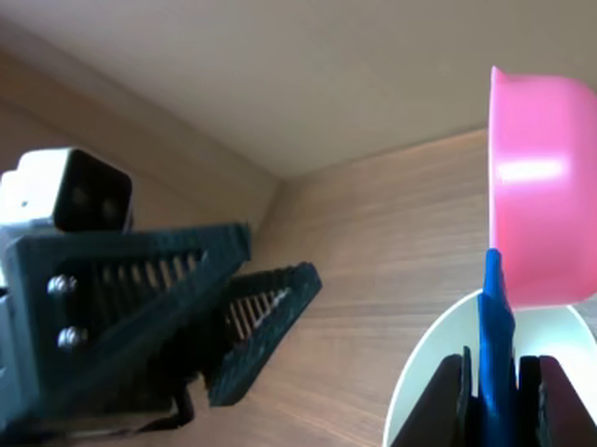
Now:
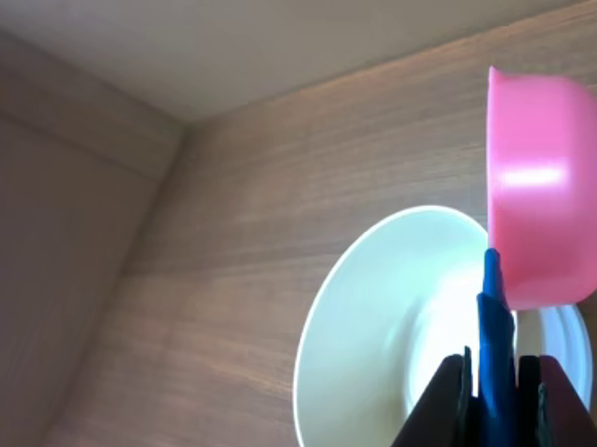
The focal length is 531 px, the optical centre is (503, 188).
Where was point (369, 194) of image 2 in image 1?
[452, 259]
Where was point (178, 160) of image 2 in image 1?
[272, 213]
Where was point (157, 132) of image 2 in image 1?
[255, 186]
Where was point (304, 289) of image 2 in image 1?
[385, 347]
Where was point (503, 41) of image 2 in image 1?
hidden
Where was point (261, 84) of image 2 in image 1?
[353, 146]
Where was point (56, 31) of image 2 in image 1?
[183, 97]
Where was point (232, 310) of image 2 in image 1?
[316, 362]
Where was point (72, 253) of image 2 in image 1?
hidden
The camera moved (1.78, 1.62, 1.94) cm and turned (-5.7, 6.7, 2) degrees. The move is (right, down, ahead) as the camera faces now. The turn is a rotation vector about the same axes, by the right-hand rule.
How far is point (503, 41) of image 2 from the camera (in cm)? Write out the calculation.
In image 1: hidden, so can't triangulate
Depth ≈ 52.1 cm
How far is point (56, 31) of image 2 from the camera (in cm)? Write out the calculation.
In image 1: (183, 97)
Lens distortion: too large to triangulate
Depth ≈ 73.0 cm
